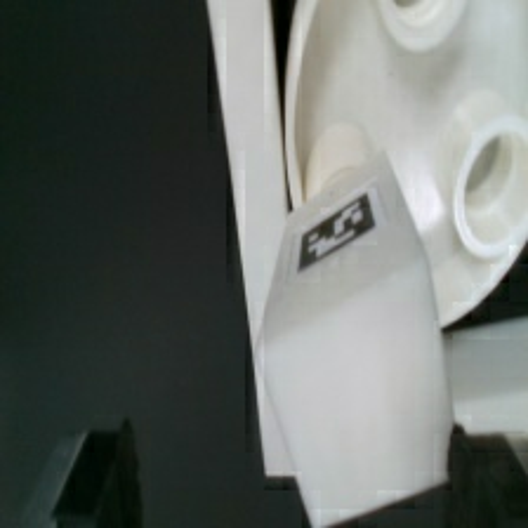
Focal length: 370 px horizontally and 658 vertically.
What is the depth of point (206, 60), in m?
0.162
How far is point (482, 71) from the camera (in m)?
0.151
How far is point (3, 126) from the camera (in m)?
0.172
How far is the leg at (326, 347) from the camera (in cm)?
7.4
